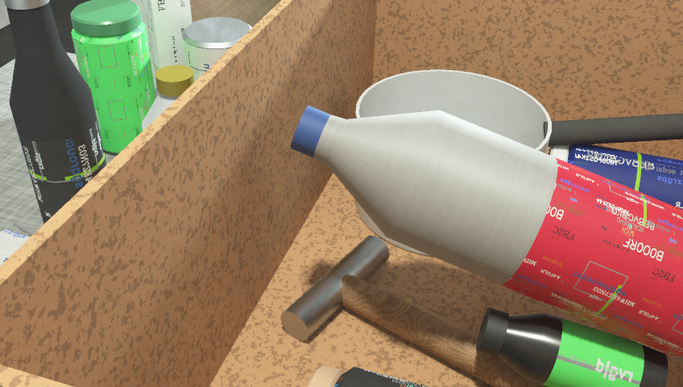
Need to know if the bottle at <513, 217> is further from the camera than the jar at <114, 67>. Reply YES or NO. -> NO.
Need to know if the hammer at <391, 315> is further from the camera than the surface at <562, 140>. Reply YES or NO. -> NO.
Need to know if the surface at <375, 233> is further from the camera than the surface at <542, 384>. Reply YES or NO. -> YES.
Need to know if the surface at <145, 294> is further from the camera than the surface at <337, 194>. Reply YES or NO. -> NO.
